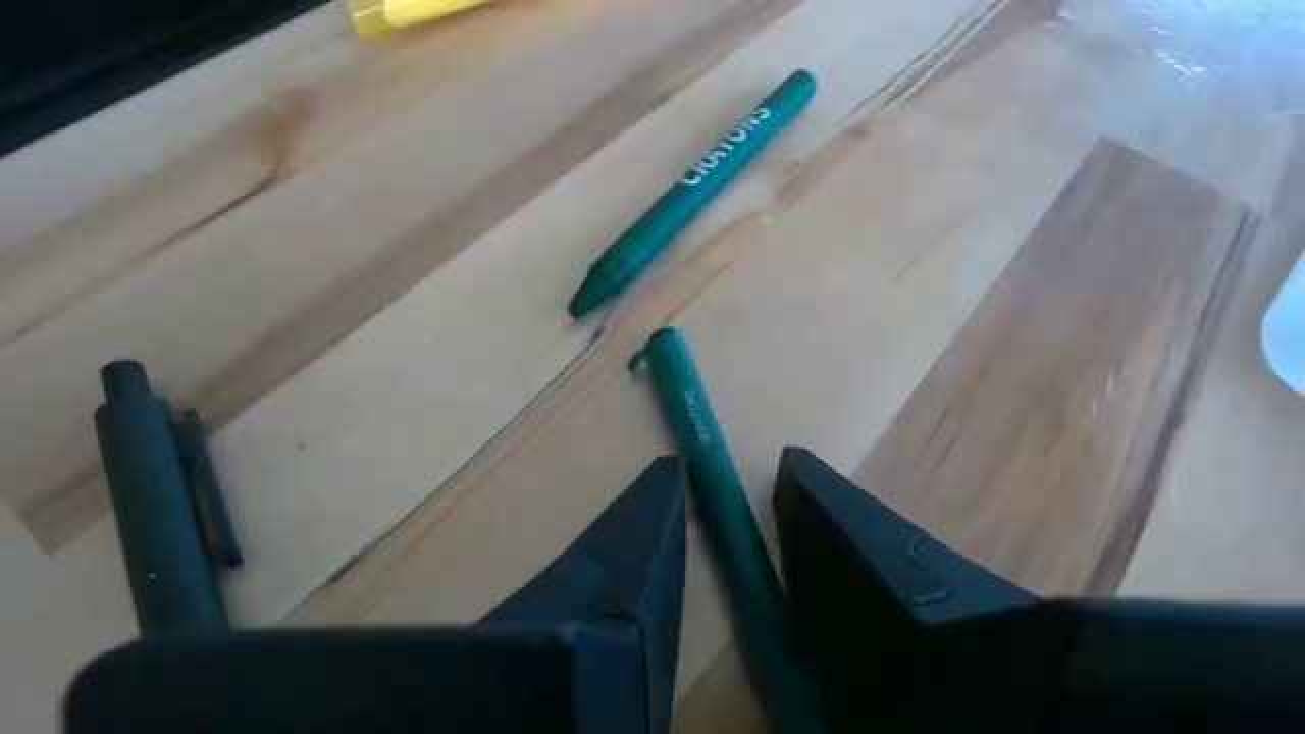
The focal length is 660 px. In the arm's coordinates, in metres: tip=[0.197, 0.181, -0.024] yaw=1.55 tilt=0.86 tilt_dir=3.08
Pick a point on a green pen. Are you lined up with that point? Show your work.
Green pen: at (712, 490)
Going straight down, the gripper lands at: (728, 480)
Error right in the image ≈ -0.004 m
Error up in the image ≈ -0.006 m
Image right, in the arm's axes = (cos(yaw), sin(yaw)) = (cos(1.55), sin(1.55)) = (0.021, 1.000)
Image up, in the arm's axes = (-sin(yaw), cos(yaw)) = (-1.000, 0.021)
Move = error right × image right + error up × image up = -0.004 × (0.021, 1.000) + (-0.006) × (-1.000, 0.021) = (0.006, -0.004) m
Goal = tip + move = (0.197, 0.181) + (0.006, -0.004) = (0.203, 0.177) m
Length of the move = √(0.006² + (-0.004)²) = 0.007 m
Lined up (within 0.02 m)? 0.007 < 0.02, so yes
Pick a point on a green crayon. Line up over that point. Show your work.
Green crayon: at (694, 188)
Going straight down, the gripper lands at: (728, 480)
Error right in the image ≈ -0.006 m
Error up in the image ≈ 0.050 m
Image right, in the arm's axes = (cos(yaw), sin(yaw)) = (cos(1.55), sin(1.55)) = (0.021, 1.000)
Image up, in the arm's axes = (-sin(yaw), cos(yaw)) = (-1.000, 0.021)
Move = error right × image right + error up × image up = -0.006 × (0.021, 1.000) + 0.050 × (-1.000, 0.021) = (-0.050, -0.005) m
Goal = tip + move = (0.197, 0.181) + (-0.050, -0.005) = (0.147, 0.176) m
Length of the move = √((-0.050)² + (-0.005)²) = 0.050 m
Lined up already (within 0.02 m)? 0.050 ≥ 0.02, so no
